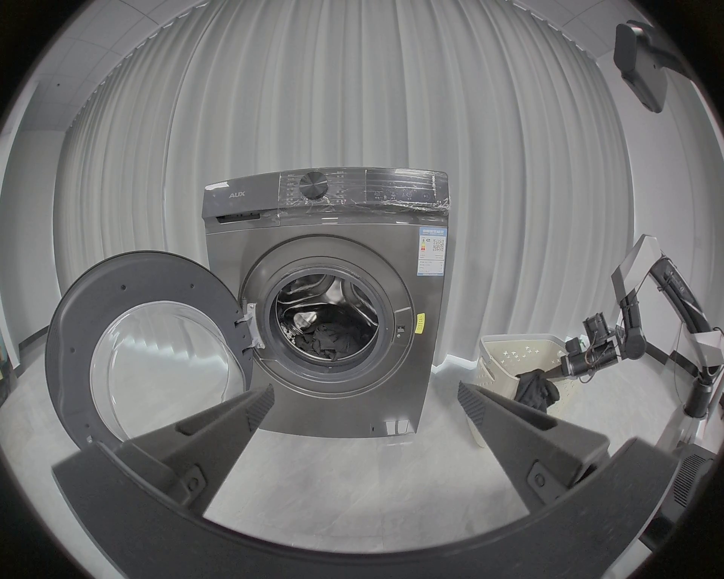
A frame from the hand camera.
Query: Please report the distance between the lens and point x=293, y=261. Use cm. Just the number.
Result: 44.4
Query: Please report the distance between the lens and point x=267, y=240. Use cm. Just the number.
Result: 41.8
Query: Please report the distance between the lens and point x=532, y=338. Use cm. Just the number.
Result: 61.6
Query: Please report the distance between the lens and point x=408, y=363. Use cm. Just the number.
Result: 51.5
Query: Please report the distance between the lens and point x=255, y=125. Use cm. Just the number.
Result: 71.4
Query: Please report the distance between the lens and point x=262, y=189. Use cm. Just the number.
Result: 38.1
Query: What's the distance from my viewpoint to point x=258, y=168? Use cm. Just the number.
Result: 79.0
